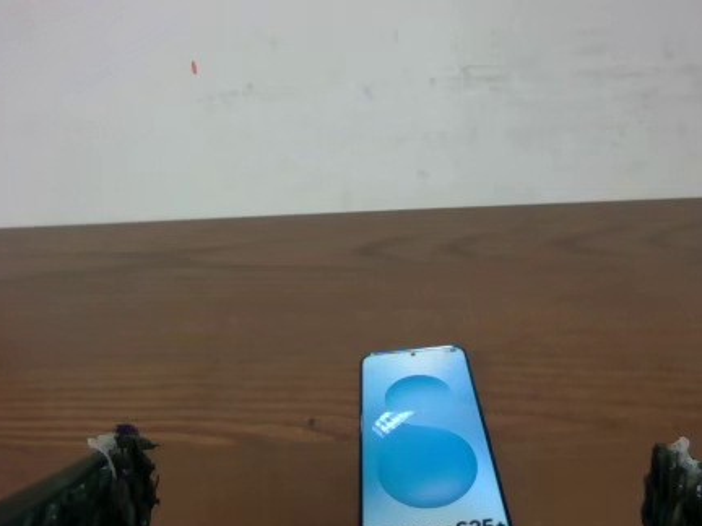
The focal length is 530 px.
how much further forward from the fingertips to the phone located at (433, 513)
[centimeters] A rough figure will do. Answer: 12 cm or so.
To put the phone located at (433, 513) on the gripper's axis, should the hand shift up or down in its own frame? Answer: The gripper should go down.
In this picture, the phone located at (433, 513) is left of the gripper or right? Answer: For the phone located at (433, 513), it's right.
